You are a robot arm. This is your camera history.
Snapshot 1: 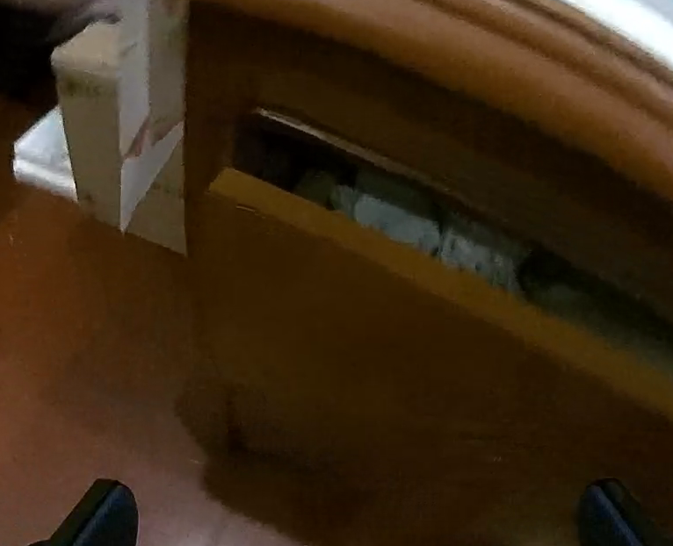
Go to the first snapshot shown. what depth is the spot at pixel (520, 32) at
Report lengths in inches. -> 5.4
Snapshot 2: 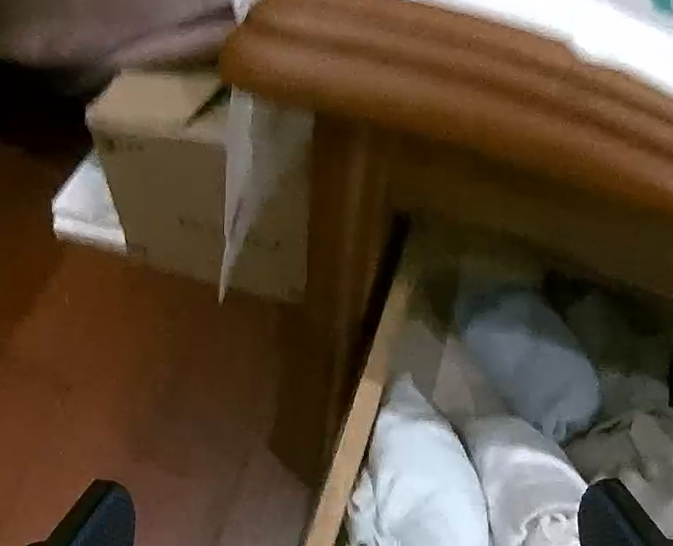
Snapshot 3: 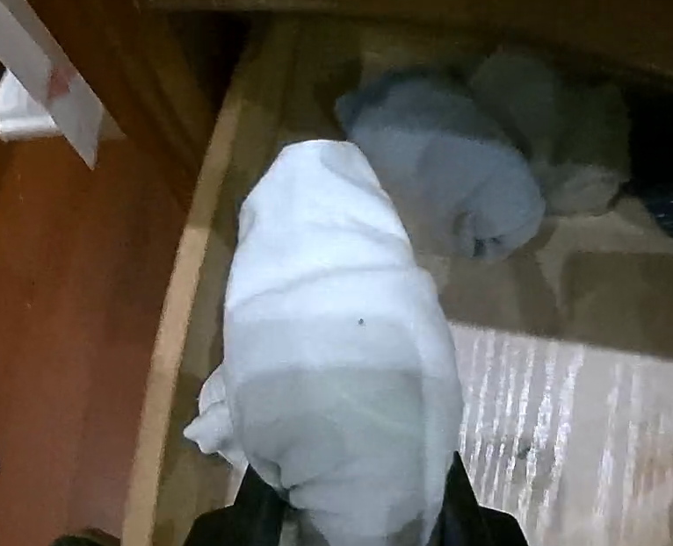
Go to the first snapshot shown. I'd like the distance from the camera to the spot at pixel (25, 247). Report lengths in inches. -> 24.7
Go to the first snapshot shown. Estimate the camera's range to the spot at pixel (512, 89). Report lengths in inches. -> 5.6
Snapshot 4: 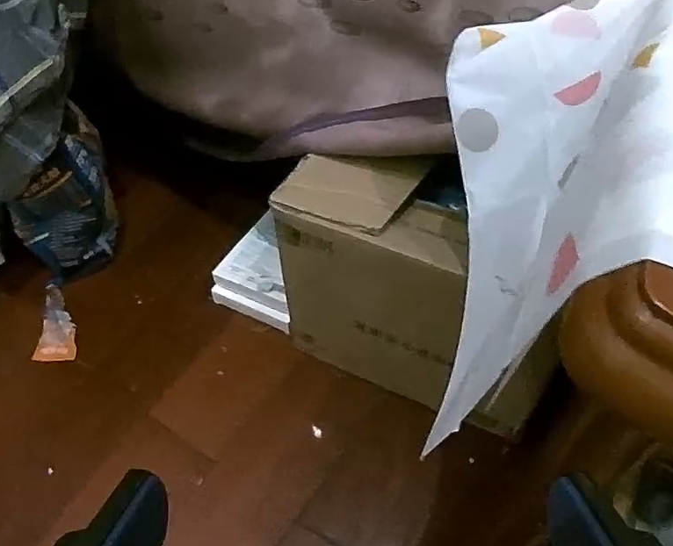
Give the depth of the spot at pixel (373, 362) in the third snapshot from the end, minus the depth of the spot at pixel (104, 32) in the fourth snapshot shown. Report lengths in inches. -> -17.9
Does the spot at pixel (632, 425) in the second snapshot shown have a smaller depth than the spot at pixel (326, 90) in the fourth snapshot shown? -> yes
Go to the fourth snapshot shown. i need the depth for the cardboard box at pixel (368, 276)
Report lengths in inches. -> 19.9
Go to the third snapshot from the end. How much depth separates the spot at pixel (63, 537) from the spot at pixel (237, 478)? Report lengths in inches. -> 17.5
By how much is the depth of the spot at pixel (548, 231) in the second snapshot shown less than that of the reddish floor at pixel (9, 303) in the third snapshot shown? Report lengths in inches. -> 14.0
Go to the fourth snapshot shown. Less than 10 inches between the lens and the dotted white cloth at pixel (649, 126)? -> yes
